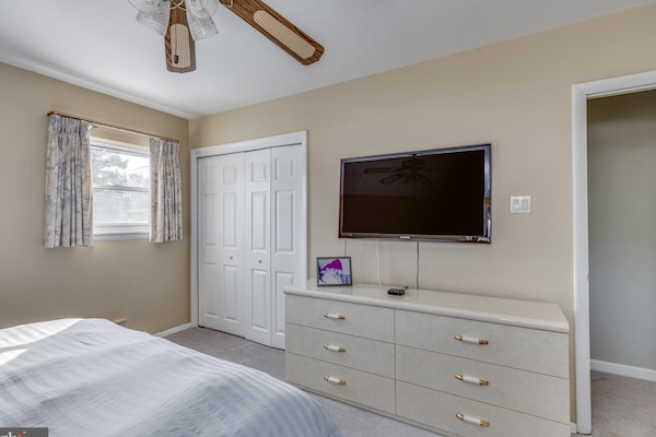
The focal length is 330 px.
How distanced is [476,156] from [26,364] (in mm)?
2592

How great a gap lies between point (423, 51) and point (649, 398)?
300cm

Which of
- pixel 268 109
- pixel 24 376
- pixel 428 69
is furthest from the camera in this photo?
pixel 268 109

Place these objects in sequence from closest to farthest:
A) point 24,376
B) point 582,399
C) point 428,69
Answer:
point 24,376 < point 582,399 < point 428,69

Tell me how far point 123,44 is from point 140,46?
11 centimetres

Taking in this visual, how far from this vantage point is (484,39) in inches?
90.6

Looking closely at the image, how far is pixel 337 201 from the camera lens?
2975 mm

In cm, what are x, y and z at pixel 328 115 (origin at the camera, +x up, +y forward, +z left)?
(94, 304, 0)

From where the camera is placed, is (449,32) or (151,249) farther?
(151,249)

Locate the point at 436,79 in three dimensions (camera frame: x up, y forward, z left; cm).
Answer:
(106, 255, -82)

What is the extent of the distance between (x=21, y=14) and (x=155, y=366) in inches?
87.0

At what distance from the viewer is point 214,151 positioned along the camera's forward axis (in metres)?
3.77

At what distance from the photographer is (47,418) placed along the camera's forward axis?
1.02m

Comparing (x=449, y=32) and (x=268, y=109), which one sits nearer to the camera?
(x=449, y=32)

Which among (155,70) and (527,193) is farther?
(155,70)

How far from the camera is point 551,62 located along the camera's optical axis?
7.16ft

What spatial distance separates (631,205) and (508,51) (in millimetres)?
1734

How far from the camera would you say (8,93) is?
248cm

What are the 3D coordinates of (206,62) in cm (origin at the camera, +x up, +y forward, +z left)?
(120, 256, 94)

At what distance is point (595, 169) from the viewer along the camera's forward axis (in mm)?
2943

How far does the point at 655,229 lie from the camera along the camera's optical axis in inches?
108

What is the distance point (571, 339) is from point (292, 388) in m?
1.85

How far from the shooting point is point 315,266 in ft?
10.3
